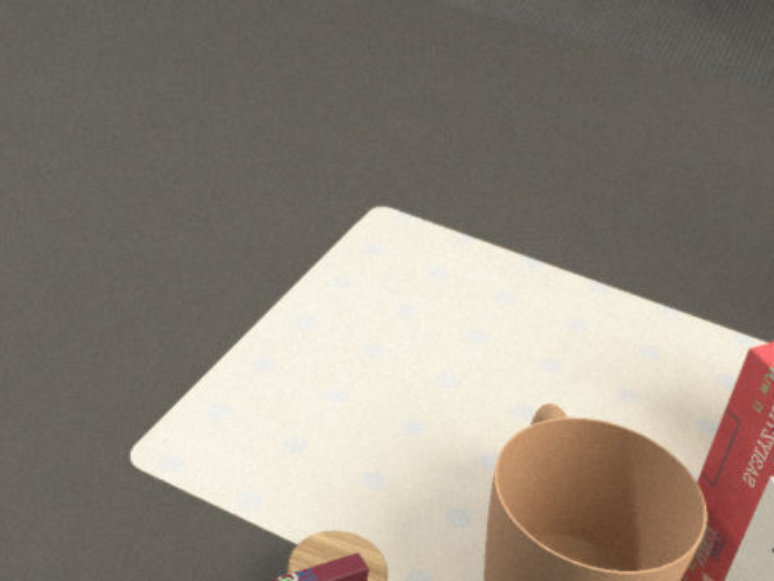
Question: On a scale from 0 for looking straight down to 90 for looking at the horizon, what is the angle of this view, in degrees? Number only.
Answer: 54

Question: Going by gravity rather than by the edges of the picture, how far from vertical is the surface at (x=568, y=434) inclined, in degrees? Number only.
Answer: 3

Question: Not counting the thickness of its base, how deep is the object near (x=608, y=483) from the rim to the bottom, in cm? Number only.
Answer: 6.5

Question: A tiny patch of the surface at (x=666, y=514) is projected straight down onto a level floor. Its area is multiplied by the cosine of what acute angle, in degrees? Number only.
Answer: 85

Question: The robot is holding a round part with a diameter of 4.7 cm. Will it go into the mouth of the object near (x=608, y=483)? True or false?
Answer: True.

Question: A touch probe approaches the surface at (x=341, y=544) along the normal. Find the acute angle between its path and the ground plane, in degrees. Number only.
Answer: 90

